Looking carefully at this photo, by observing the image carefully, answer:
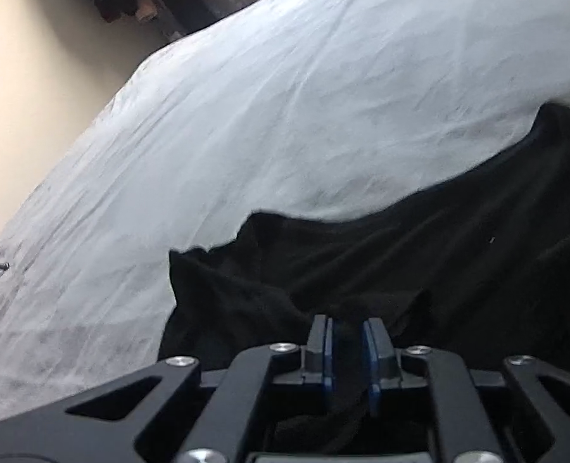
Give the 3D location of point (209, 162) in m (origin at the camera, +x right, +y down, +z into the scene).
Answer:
(-0.074, -0.067, 0.454)

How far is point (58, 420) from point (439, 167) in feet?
0.723

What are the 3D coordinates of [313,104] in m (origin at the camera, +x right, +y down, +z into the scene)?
(0.024, -0.113, 0.408)

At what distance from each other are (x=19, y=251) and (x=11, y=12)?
1.565 meters

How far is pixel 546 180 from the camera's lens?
180 mm

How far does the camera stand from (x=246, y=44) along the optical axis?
0.817 m

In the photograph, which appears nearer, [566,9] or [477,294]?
[477,294]

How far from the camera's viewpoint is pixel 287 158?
357 mm

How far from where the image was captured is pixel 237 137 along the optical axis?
462 millimetres

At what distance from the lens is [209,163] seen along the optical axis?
0.454m

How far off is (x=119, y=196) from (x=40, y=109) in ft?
5.161

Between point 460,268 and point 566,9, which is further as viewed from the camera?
point 566,9

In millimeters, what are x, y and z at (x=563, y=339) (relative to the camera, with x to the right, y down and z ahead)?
(87, 36, 127)

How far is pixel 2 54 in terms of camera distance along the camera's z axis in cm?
165.9

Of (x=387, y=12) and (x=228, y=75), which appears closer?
(x=387, y=12)

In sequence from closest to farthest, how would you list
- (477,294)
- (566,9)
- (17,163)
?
(477,294) → (566,9) → (17,163)

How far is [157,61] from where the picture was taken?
1.388 meters

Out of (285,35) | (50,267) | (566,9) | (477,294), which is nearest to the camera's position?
(477,294)

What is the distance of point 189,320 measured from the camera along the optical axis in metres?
0.257

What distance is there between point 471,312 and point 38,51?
2.197 m

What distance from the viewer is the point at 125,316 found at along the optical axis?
0.331 metres

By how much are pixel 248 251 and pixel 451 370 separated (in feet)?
0.669

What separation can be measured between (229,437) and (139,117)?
0.944 metres
